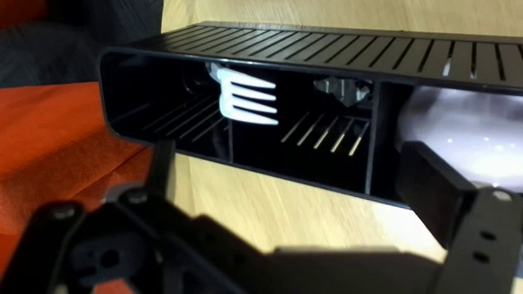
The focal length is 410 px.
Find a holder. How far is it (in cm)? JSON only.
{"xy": [339, 53], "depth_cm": 20.2}
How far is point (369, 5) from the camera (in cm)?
26.2
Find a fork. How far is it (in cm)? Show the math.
Position in the image: (232, 96)
Endpoints: (233, 119), (248, 74)
Apparent size = √((248 - 233)² + (119 - 74)²) = 47 px
Real size ≈ 2.3 cm
Distance from the camera = focal length · real size / apparent size = 410 · 2.3 / 47 = 20.1 cm
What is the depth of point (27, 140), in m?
0.63
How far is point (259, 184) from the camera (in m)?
0.36
